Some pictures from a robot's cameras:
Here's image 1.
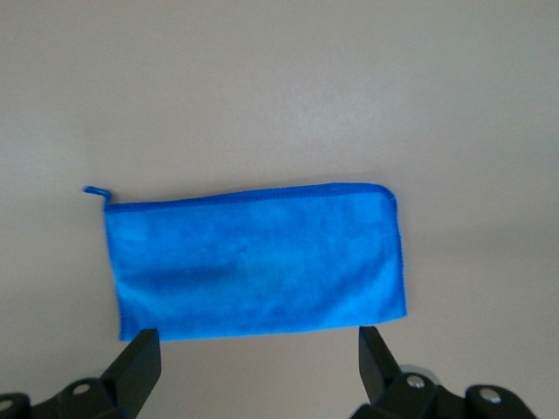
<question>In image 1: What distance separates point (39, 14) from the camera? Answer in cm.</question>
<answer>About 30.4cm.</answer>
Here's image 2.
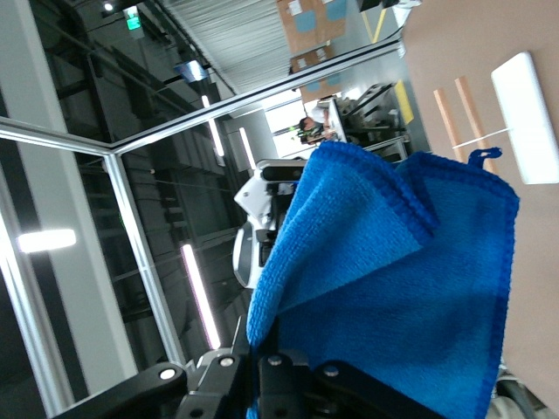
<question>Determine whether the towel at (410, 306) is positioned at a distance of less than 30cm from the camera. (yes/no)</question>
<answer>Yes.</answer>
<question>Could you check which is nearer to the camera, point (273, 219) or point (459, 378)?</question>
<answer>Point (459, 378).</answer>
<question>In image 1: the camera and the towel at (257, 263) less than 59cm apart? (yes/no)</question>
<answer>Yes.</answer>
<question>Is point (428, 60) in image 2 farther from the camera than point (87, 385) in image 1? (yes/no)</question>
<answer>Yes.</answer>
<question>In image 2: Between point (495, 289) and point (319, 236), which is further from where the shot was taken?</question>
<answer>Point (495, 289).</answer>
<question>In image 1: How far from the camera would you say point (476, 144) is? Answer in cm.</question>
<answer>About 32.3cm.</answer>
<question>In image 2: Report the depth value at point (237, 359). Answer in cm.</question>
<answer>About 12.0cm.</answer>
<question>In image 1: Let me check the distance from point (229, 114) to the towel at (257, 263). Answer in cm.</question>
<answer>About 14.7cm.</answer>
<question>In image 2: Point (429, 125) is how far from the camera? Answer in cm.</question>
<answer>About 115.3cm.</answer>
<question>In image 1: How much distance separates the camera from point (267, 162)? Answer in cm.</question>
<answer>About 32.8cm.</answer>
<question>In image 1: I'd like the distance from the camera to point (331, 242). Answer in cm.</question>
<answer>About 33.7cm.</answer>
